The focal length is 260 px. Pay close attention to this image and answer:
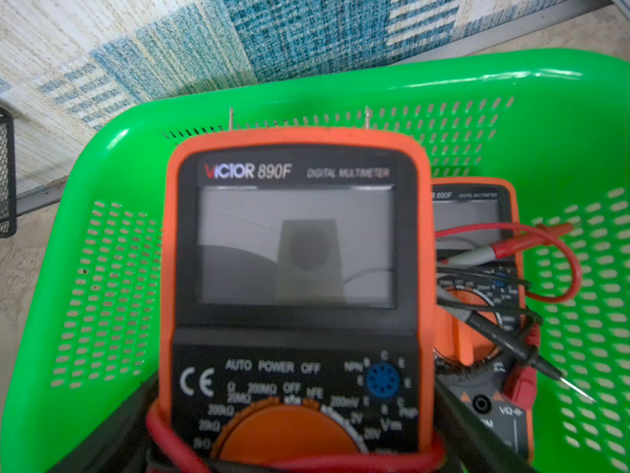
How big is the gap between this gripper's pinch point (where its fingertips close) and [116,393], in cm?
21.2

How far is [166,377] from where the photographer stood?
63 millimetres

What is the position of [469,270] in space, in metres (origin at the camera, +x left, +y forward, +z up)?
(-0.096, 0.177, -0.020)

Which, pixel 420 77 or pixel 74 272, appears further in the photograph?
pixel 74 272

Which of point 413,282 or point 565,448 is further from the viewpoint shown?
point 565,448

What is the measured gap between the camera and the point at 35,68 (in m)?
0.214

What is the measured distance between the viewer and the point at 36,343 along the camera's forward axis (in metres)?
0.169

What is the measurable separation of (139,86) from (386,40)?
260mm

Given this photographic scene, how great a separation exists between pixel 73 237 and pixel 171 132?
104mm

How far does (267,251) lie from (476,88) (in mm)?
162

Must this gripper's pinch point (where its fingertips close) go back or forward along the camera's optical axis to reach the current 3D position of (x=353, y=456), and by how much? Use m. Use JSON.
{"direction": "back", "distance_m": 0.035}

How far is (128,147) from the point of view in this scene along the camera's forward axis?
0.193 m

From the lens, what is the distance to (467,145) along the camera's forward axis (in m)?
0.198

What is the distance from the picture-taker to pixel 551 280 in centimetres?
19.5

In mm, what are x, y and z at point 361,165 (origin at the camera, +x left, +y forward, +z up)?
(-11, 69, 17)

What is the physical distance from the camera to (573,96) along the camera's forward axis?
152 millimetres

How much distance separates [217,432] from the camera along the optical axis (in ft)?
0.204

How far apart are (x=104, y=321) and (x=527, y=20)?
482mm

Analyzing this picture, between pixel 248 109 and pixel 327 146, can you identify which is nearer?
pixel 327 146

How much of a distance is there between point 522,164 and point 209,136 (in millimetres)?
212

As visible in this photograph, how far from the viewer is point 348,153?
6.9cm

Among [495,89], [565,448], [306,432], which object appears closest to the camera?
[306,432]

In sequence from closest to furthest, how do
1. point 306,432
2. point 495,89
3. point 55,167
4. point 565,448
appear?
point 306,432
point 495,89
point 565,448
point 55,167

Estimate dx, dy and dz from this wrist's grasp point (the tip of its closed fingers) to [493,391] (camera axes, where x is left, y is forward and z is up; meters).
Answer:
(-0.116, 0.078, -0.038)

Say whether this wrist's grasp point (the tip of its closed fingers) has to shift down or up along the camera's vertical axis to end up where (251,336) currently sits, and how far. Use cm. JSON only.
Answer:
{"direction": "up", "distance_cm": 2.7}

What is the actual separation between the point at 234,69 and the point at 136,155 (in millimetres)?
134

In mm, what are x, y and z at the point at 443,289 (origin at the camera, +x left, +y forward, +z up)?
(-79, 174, -30)
